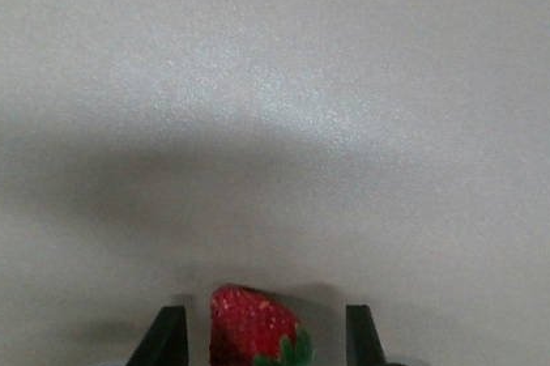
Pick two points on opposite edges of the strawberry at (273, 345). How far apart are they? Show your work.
Actual size ~ 3.2 cm
Endpoints: (210, 345), (311, 345)
Size in the image = 311 - 210 = 101 px
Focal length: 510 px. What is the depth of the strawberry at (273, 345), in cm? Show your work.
Depth = focal length * actual size / size in the image = 510 * 3.2 / 101 = 16.2 cm
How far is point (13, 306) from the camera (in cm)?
16.7
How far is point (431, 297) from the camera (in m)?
0.187
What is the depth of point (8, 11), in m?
0.164
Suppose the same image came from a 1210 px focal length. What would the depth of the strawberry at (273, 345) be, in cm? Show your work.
Depth = focal length * actual size / size in the image = 1210 * 3.2 / 101 = 38.3 cm
